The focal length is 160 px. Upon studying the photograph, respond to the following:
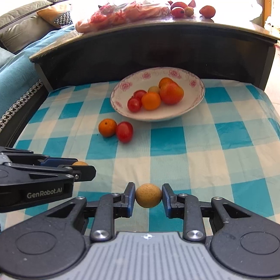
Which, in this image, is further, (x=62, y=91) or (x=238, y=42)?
(x=62, y=91)

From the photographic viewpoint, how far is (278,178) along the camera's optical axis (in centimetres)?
16.3

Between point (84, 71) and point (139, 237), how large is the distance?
43.7 cm

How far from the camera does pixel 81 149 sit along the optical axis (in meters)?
0.281

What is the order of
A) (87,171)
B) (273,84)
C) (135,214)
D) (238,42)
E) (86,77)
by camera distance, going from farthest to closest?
(273,84) → (86,77) → (238,42) → (135,214) → (87,171)

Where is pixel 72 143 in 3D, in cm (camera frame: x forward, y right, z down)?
(29.5, -13.2, 0.4)

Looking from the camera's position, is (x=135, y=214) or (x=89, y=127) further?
(x=89, y=127)

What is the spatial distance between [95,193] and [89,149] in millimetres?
87

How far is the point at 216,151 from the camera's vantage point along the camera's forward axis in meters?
0.222

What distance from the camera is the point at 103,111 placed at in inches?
13.40

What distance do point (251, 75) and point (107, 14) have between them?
0.364 m

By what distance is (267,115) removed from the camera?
0.235m

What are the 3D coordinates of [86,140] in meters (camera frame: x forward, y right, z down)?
(0.292, -0.102, 0.000)

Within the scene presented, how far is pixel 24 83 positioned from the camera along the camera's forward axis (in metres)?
0.390

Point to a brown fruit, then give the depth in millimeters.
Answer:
(149, 194), 129 millimeters

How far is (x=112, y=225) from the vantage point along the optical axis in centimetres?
6.3

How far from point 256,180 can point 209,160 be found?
0.079m

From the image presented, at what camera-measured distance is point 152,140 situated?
26.3cm
